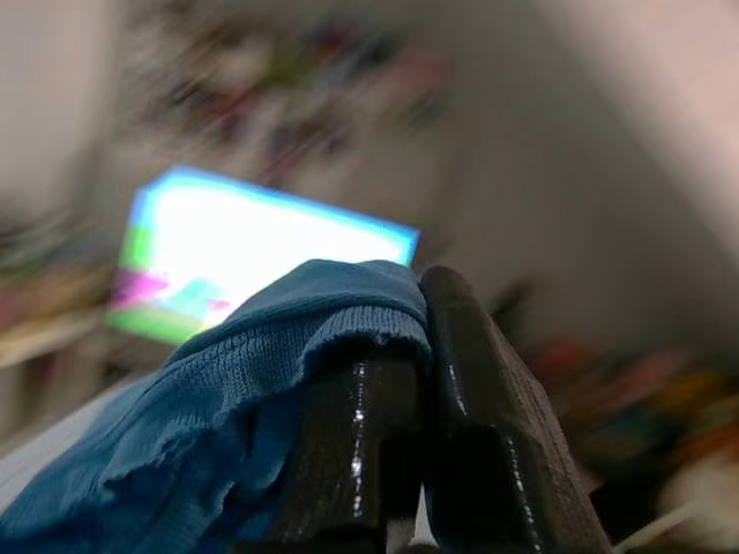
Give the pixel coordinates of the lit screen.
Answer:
(260, 260)

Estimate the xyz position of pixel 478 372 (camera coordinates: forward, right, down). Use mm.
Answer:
(62, 14, 13)

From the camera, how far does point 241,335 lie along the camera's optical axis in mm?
75

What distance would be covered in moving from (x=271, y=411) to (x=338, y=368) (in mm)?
19

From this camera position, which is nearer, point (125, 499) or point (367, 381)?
point (367, 381)

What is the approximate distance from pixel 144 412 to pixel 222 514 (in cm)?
2.4

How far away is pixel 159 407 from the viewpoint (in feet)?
0.259

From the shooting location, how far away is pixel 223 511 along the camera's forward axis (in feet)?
0.279

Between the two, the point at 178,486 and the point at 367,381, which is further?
the point at 178,486

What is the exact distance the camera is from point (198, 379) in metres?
0.076

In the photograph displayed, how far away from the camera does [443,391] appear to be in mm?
62

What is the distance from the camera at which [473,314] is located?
7.4cm

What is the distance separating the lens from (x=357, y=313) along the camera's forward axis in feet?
0.224

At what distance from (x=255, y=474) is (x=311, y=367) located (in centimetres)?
2.9

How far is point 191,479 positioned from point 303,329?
0.113 feet

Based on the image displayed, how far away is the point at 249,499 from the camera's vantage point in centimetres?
8.4

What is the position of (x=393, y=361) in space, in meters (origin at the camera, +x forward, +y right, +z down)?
(0.063, 0.003, 0.012)
